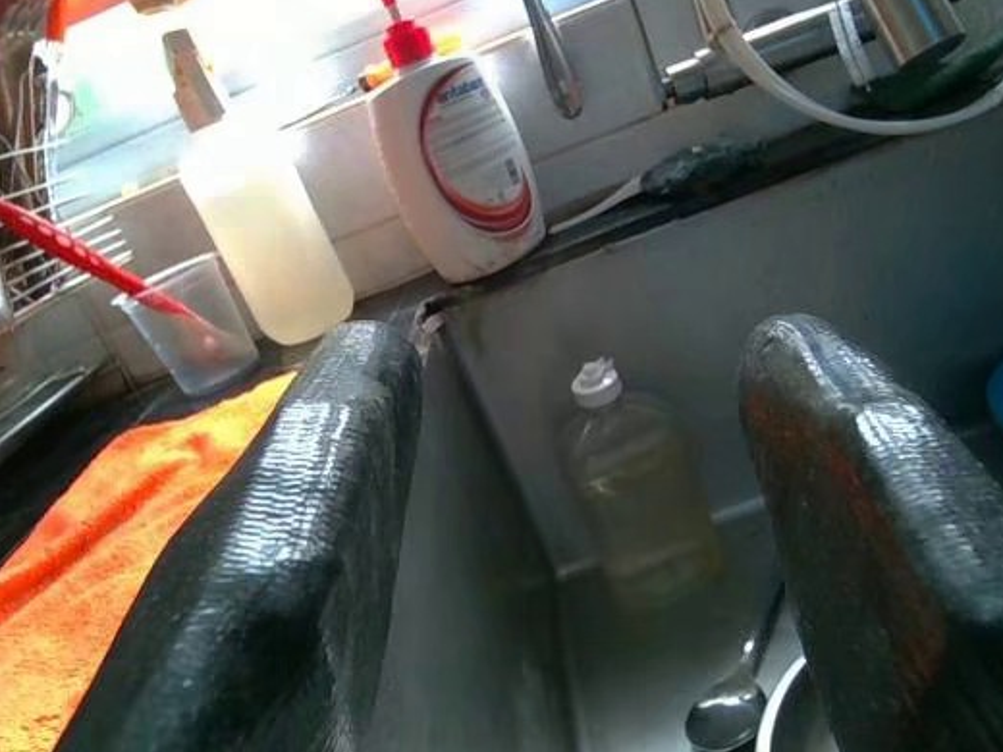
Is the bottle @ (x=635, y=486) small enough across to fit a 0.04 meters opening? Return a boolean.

false

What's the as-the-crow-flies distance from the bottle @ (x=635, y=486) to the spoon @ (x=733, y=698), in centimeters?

12.7 centimeters

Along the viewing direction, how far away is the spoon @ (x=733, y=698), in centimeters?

40.0 centimeters

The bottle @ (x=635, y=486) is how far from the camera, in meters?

0.469 meters

